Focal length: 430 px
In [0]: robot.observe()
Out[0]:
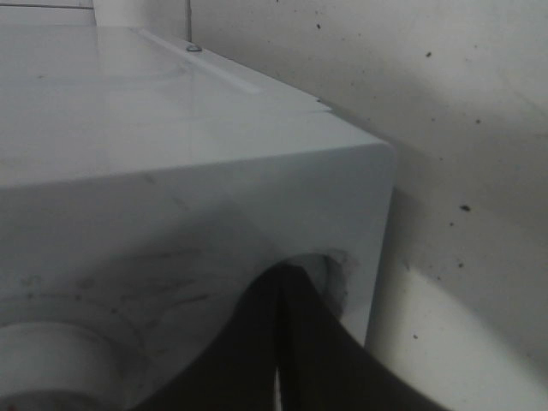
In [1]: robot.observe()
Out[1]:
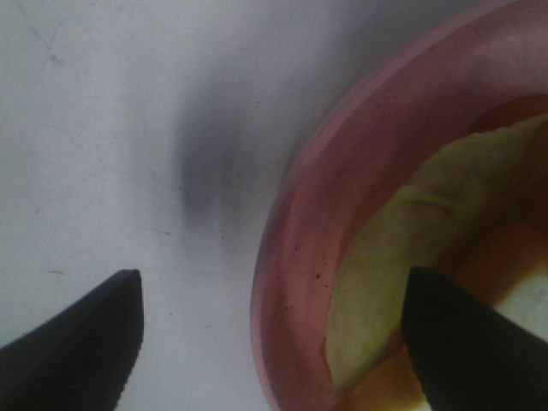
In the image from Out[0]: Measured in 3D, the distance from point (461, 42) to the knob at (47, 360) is 117 mm.
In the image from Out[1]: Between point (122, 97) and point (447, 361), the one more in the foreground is point (447, 361).
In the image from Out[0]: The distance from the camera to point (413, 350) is 142 mm.
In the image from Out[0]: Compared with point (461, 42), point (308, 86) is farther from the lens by 69 mm.
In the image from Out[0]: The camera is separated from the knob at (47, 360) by 76 mm.
